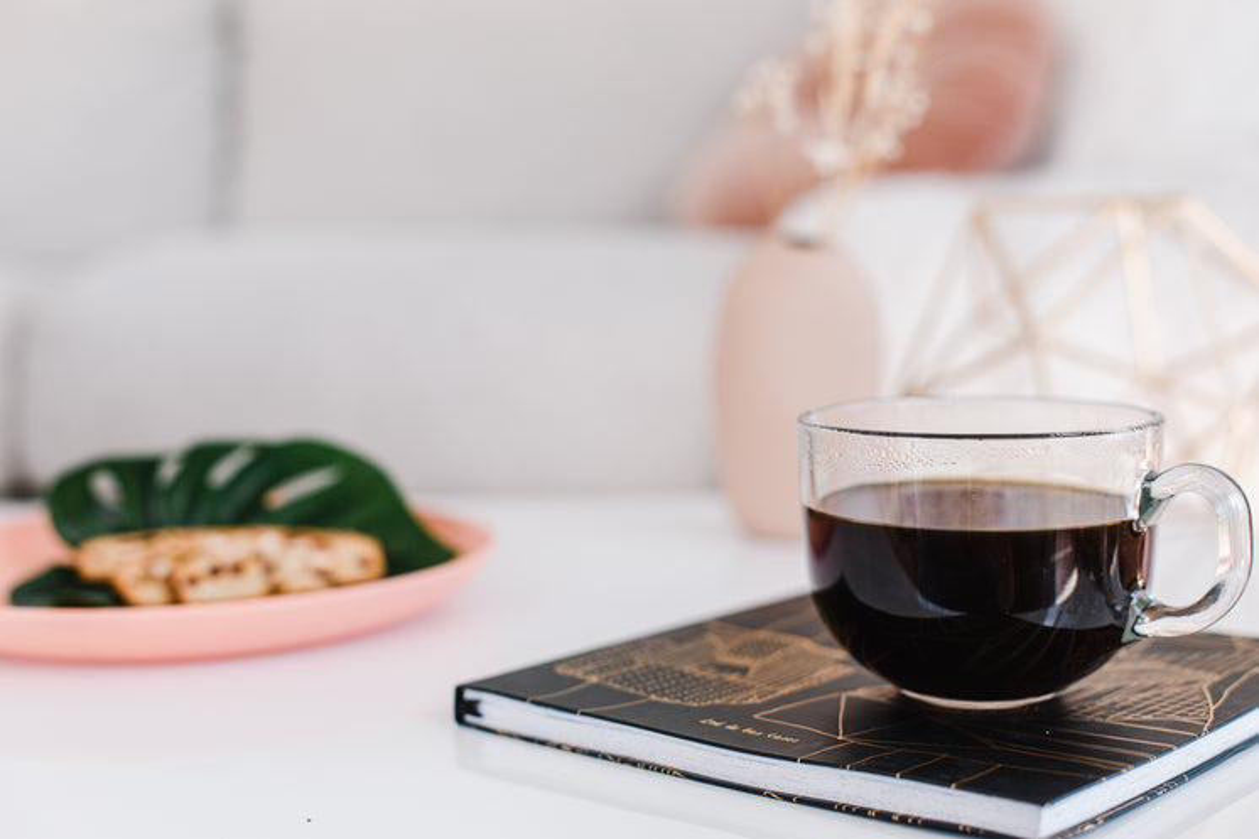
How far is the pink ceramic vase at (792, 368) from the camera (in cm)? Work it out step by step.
Endpoints: (818, 247), (771, 538)
Real span ≈ 13.0 cm
Span in the image = √((818 - 771)² + (538 - 247)²) = 295 px
Focal length ≈ 2690 px
Distance from the camera = focal length × real span / span in the image = 2690 × 13.0 / 295 = 118.5 cm
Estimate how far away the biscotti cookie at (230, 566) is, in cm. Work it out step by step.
Endpoints: (73, 568), (386, 556)
Real span ≈ 11.1 cm
Span in the image = √((386 - 73)² + (568 - 556)²) = 313 px
Distance from the camera = focal length × real span / span in the image = 2690 × 11.1 / 313 = 95.4 cm
